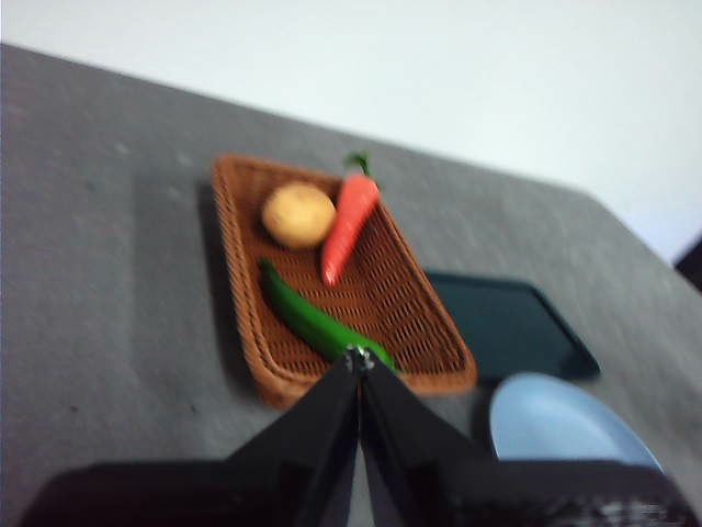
Operator: If you crop this photo a little at a time from the bottom edge, which of the yellowish potato located at column 297, row 214 or the pepper located at column 313, row 314 gets cut off first?
Robot: the pepper
Operator: Splitting the photo into two halves along a vertical line through the gripper, is the yellowish potato located at column 297, row 214 missing from the left or right part?
Robot: right
Operator: Turn the image a quarter turn anticlockwise: which of the orange carrot located at column 349, row 223 or the pepper located at column 313, row 314 is then nearer the right-hand edge?
Robot: the pepper
Operator: Should someone push the yellowish potato located at column 297, row 214 rightward, as the camera sees it, to bring it within the gripper's reach?
Robot: yes
